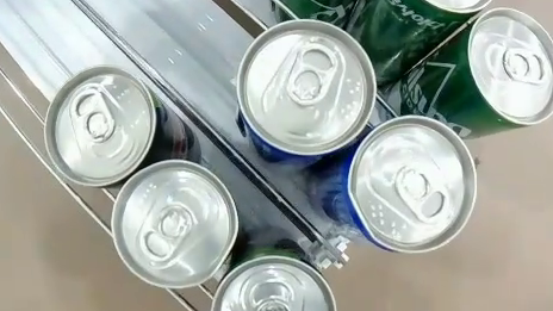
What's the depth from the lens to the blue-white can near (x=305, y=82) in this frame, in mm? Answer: 153
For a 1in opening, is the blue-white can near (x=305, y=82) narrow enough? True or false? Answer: False.
